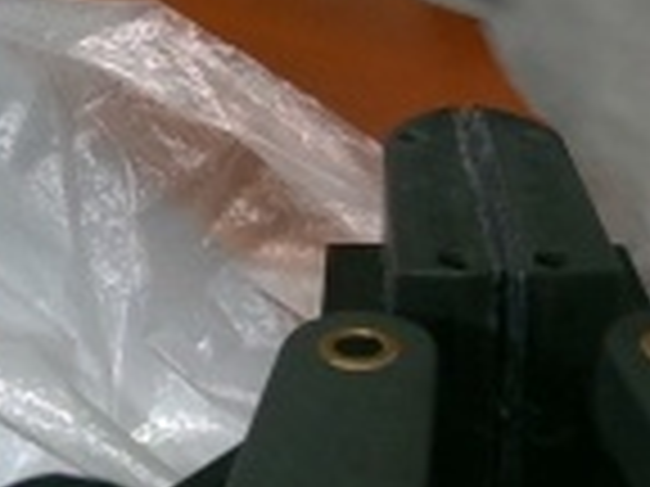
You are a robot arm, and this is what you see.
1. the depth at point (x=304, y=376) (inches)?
2.7
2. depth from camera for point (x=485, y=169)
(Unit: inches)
3.8
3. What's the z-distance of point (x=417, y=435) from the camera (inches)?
2.5
